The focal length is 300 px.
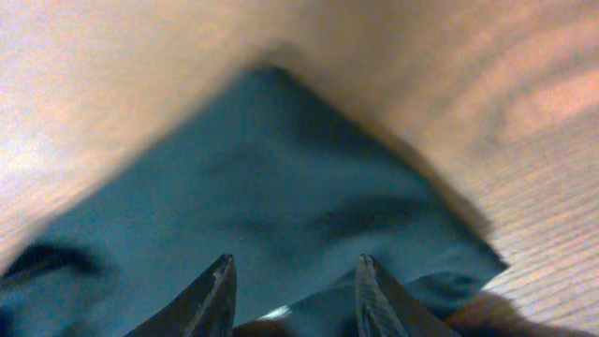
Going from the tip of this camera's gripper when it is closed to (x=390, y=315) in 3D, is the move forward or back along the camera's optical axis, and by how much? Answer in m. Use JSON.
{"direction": "back", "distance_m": 0.032}

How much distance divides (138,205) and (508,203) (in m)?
0.205

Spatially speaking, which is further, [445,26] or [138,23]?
[138,23]

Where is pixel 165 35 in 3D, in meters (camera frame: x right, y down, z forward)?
(-0.075, -0.075, 0.172)

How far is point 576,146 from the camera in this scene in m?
0.131

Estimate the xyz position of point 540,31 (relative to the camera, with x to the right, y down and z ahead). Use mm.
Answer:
(104, -58, 128)

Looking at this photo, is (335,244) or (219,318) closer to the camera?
(219,318)

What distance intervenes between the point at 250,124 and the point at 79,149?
124 mm

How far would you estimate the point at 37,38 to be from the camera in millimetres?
195

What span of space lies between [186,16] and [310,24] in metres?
0.071

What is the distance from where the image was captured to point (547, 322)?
143 millimetres

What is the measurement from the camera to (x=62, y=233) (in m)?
0.211

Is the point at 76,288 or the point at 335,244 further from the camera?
the point at 76,288

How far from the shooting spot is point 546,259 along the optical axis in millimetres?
140

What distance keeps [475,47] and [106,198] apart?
0.747 feet

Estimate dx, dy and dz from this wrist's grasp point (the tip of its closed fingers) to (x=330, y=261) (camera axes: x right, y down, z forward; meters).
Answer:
(0.018, 0.015, 0.067)

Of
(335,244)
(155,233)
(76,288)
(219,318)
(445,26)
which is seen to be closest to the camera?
(219,318)

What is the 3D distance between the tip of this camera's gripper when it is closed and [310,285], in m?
0.078

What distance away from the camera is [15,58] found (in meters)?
0.202

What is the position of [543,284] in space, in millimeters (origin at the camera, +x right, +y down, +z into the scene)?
(116, 55, 141)

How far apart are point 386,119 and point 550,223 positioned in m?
0.088

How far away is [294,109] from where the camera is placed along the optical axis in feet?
0.522

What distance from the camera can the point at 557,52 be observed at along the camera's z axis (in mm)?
128

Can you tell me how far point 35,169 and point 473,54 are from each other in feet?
0.915

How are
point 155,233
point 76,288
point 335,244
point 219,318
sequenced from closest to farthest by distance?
point 219,318
point 335,244
point 155,233
point 76,288

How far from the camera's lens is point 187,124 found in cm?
17.6

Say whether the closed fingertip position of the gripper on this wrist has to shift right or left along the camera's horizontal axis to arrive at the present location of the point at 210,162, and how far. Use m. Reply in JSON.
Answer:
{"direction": "left", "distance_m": 0.050}
